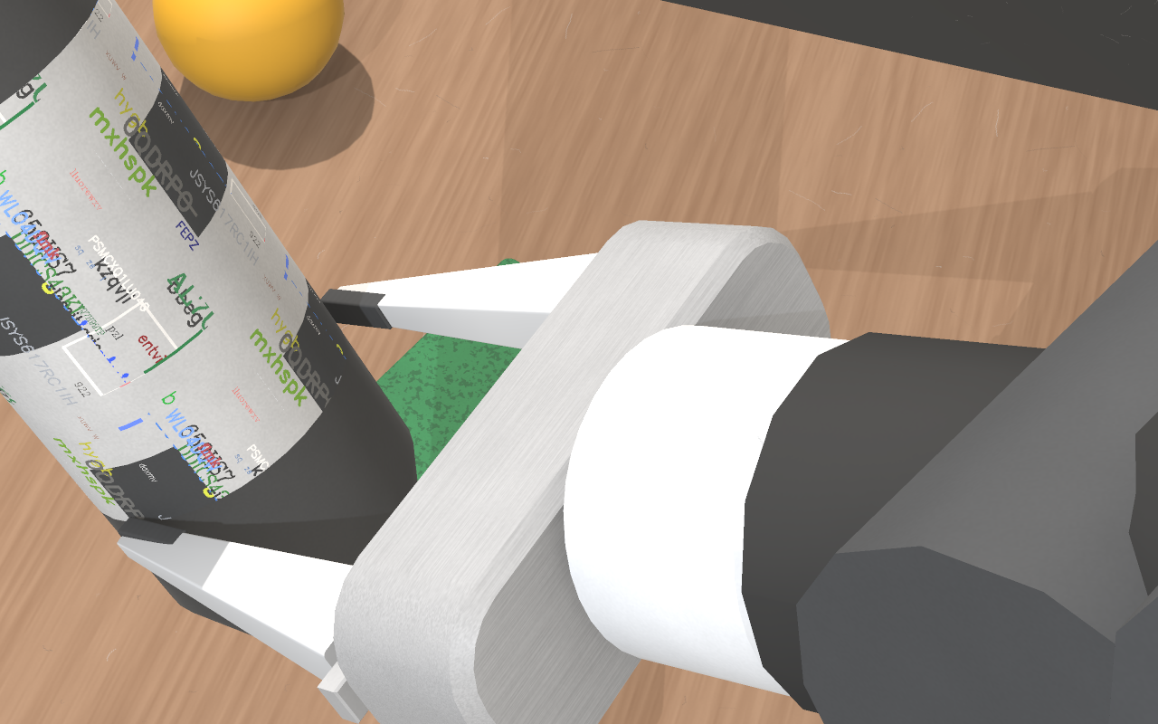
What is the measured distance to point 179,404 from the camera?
45.7 centimetres

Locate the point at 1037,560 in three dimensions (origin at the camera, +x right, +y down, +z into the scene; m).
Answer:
(0.063, 0.027, 0.272)

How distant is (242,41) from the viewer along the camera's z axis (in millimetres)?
804

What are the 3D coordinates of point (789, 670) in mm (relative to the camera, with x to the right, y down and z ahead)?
(37, 54, 347)

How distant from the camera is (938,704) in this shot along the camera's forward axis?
30.4 centimetres

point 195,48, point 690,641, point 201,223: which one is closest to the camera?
point 690,641

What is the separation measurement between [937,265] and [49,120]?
18.30 inches

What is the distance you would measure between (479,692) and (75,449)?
14.8 cm

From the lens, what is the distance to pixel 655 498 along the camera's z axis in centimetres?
35.9

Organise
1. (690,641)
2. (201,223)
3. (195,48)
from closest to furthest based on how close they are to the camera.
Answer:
(690,641), (201,223), (195,48)

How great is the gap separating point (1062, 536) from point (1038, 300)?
53.6 centimetres

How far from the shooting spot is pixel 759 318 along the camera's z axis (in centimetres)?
41.8

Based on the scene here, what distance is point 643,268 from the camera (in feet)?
1.380

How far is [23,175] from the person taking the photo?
42.0cm

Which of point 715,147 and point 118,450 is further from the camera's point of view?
point 715,147

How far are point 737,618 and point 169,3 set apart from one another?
53.5 cm

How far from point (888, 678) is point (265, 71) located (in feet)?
1.842

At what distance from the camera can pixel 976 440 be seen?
307 mm

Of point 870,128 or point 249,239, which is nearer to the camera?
point 249,239

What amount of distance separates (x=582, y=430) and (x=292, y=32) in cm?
47.3

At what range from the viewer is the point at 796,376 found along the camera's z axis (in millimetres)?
356

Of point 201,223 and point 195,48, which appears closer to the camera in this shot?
point 201,223

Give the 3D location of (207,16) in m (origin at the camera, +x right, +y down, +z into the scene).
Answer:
(-0.151, -0.140, 0.802)
